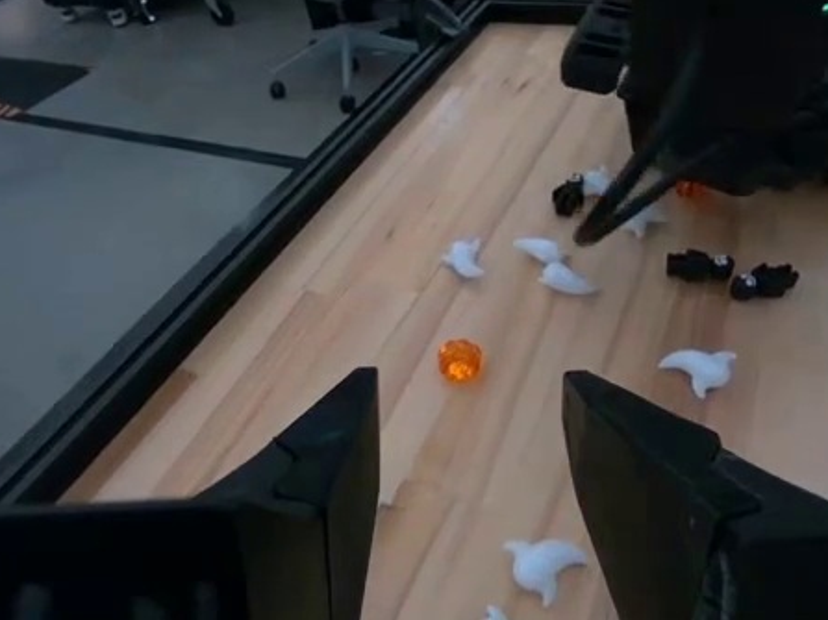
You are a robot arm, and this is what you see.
How far must the arm move sideways so the gripper is aligned with the white ghost @ <543, 558>, in inches? Format: JSON Count right as positive.
Answer:
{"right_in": 1}
What's the approach-axis offset to the white ghost @ <543, 558> from the fingertips, in inches? Format: JSON
Answer:
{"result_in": 4}
How far is the orange ball @ <462, 358> from where the fingertips are, in inches? Format: JSON
Answer:
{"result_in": 8}
